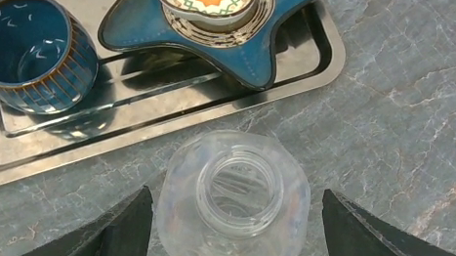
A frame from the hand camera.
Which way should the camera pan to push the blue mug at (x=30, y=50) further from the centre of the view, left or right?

right

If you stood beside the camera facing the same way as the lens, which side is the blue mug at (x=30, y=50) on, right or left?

left

